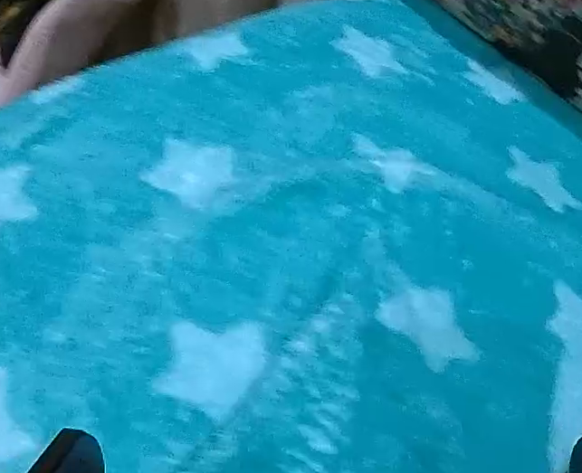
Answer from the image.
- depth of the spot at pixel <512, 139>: 0.372 m.
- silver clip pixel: Not visible.
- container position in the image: No container in view.
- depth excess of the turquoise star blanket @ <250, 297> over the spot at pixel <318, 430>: 0.034 m.
